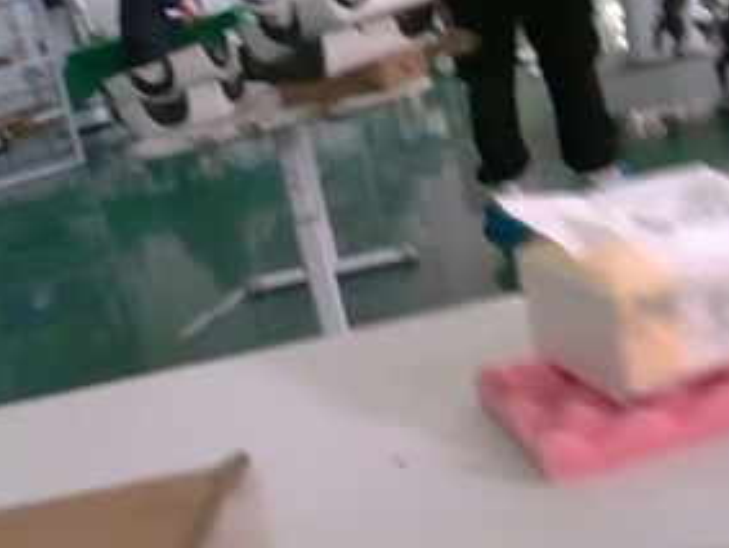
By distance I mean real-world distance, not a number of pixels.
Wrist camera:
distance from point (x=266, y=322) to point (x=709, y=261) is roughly 2329 mm
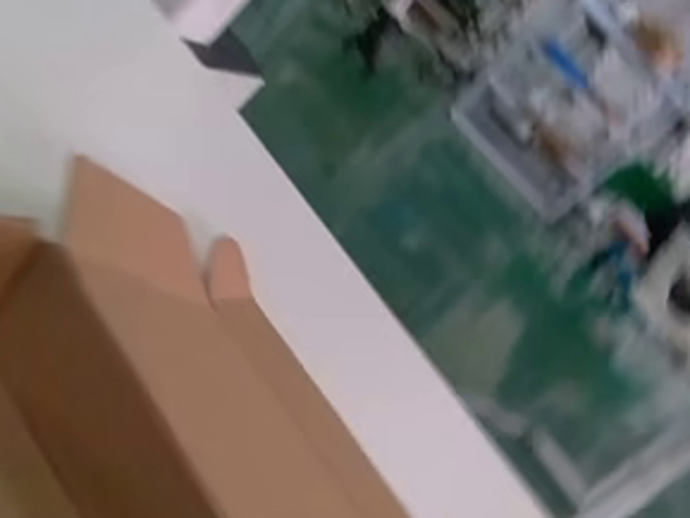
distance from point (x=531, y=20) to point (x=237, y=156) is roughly 6541 mm
